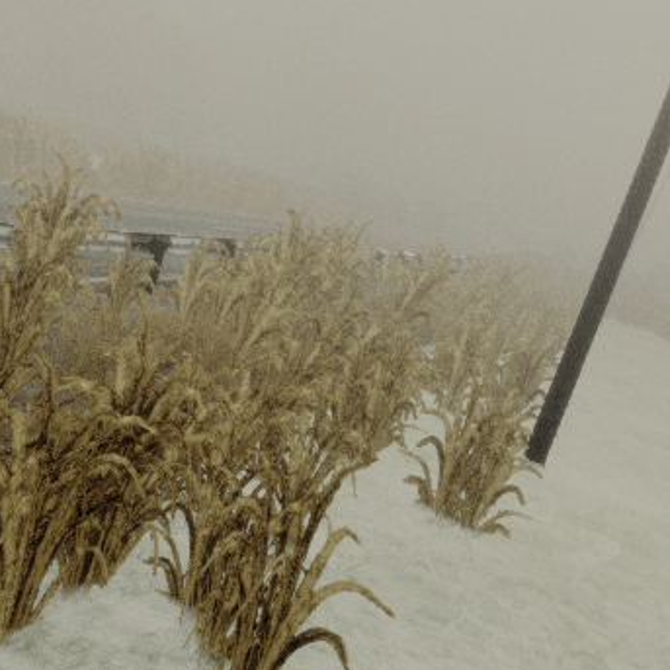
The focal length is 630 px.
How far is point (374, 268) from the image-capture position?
1344cm

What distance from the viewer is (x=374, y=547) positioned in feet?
20.3

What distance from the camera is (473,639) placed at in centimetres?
543

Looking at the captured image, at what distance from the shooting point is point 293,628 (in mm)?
3298

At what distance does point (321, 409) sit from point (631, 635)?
3824mm

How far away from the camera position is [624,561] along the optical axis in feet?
25.6

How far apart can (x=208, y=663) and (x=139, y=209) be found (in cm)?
1460

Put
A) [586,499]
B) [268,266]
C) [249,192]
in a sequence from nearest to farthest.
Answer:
[268,266] < [586,499] < [249,192]

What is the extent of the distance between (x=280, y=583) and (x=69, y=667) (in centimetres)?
174

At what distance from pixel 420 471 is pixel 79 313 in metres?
4.86

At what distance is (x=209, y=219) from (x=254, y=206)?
1178cm

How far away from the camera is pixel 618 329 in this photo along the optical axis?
32.2 m

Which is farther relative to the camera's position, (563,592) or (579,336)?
(579,336)

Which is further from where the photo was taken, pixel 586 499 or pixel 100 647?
pixel 586 499

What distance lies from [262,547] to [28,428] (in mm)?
2573

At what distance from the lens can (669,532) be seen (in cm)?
919

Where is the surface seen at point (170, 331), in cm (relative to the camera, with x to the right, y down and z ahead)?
(-195, -9, 731)

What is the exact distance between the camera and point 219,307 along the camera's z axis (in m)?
7.75

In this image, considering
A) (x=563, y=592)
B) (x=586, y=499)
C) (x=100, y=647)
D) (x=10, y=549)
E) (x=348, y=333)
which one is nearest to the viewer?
(x=10, y=549)

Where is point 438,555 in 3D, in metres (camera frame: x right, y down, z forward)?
(0.99, 2.10, 6.46)

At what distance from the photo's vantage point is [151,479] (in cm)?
467
